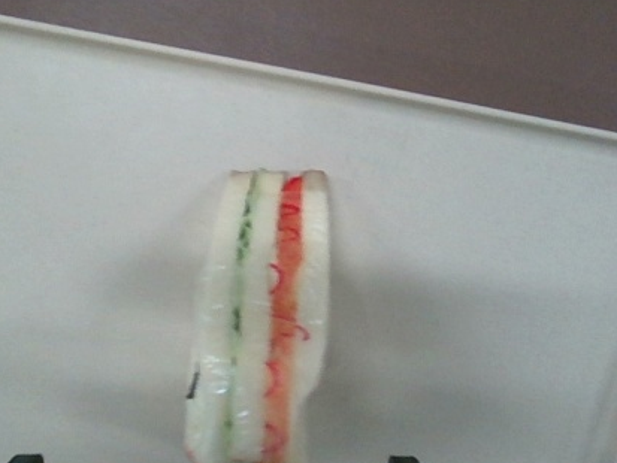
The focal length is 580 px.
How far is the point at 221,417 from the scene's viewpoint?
0.707 ft

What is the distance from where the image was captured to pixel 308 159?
0.924 feet

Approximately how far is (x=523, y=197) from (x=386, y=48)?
9.8 cm

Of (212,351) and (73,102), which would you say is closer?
(212,351)

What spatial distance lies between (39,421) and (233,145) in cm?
17.7

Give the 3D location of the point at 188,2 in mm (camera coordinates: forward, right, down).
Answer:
(271, -55, -105)

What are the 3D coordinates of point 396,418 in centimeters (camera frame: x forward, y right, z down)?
(30.3, 4.6, 9.9)

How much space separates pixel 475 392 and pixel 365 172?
0.129 meters

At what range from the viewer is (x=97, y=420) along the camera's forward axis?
0.958ft

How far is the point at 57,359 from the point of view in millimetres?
286

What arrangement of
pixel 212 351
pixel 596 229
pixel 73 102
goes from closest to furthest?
1. pixel 212 351
2. pixel 73 102
3. pixel 596 229

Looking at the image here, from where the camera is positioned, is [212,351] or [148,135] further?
[148,135]

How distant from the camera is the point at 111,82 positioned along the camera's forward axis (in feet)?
0.888

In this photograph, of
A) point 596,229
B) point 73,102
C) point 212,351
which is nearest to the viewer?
point 212,351

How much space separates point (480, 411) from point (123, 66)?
0.816 ft

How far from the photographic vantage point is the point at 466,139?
0.286m

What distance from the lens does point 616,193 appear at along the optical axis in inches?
11.57

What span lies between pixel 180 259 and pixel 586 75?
211mm

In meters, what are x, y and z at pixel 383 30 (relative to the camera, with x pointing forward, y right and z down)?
(0.278, 0.034, -0.092)

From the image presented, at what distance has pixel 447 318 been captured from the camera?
297 millimetres

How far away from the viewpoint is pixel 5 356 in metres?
0.284

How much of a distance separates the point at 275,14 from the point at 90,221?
132mm

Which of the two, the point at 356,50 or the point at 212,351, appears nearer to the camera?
the point at 212,351
